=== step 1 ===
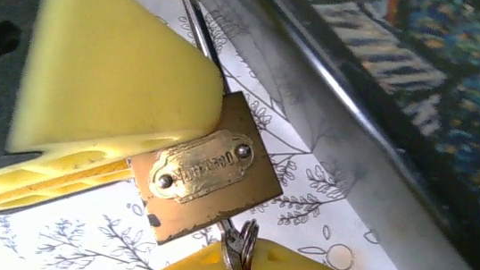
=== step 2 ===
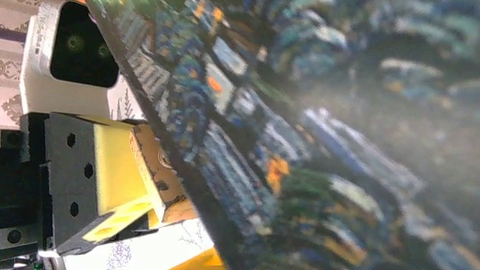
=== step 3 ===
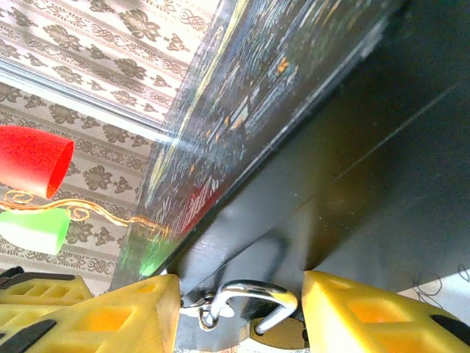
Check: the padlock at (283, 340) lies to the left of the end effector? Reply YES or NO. NO
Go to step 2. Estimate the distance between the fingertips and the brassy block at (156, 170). ~2.1 in
